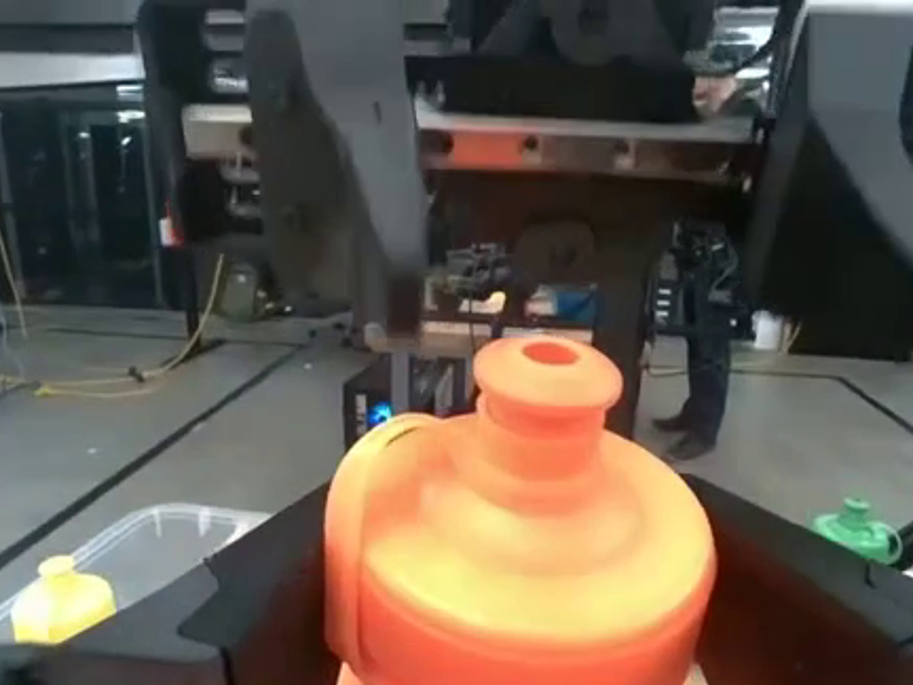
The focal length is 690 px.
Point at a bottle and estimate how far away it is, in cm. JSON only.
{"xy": [518, 554], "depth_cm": 7.7}
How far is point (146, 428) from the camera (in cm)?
341.1
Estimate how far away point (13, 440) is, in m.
3.205
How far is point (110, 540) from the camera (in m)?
0.487
